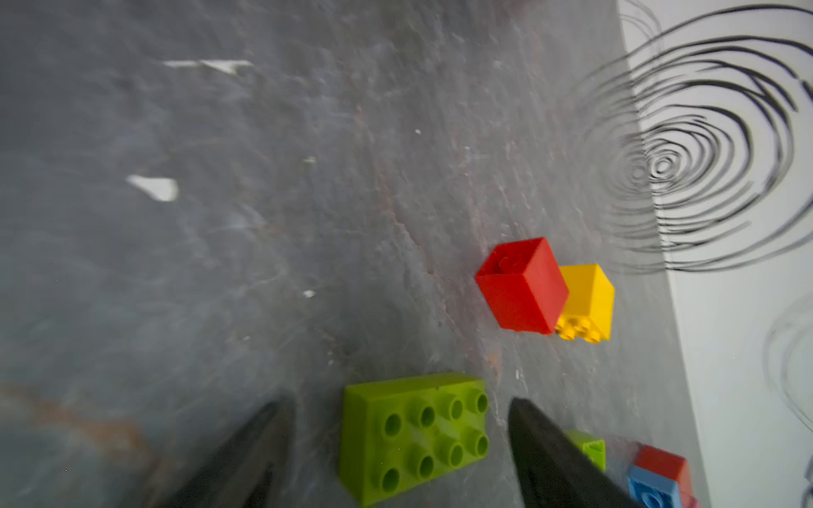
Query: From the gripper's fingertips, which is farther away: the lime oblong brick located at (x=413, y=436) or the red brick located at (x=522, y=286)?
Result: The red brick.
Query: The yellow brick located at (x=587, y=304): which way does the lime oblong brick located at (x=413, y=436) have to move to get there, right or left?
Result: Right.
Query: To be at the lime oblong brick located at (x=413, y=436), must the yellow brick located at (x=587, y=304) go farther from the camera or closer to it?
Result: Closer.
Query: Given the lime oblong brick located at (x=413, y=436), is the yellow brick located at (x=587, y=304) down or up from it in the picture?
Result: Up.
